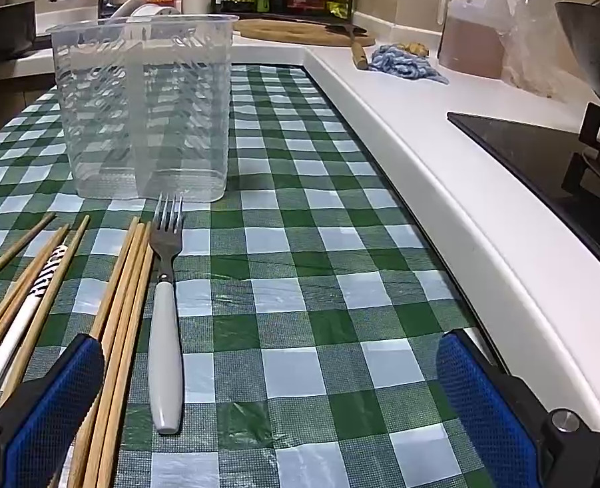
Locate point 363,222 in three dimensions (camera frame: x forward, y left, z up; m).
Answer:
(0.338, -0.053, 0.018)

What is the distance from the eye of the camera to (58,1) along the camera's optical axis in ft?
3.25

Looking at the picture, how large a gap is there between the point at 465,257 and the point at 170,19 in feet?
0.86

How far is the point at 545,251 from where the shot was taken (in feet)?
0.76

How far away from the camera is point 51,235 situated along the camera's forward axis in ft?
0.91

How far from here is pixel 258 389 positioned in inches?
7.92

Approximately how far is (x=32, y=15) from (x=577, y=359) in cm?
97.0

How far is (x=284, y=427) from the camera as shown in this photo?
0.607 feet

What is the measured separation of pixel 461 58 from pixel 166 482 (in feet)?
2.73

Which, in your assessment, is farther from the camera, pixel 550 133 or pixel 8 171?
pixel 550 133

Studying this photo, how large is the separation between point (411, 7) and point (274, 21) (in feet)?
1.18

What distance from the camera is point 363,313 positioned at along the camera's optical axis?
0.25m

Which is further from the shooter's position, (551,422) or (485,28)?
(485,28)

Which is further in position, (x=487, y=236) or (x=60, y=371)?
(x=487, y=236)

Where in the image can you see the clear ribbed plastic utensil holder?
[145, 109]

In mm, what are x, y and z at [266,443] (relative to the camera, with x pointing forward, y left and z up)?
(177, 14, -95)

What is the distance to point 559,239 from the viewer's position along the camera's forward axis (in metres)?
0.25

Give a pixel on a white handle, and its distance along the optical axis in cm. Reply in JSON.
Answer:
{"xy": [165, 315], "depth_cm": 23.3}

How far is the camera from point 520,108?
555mm
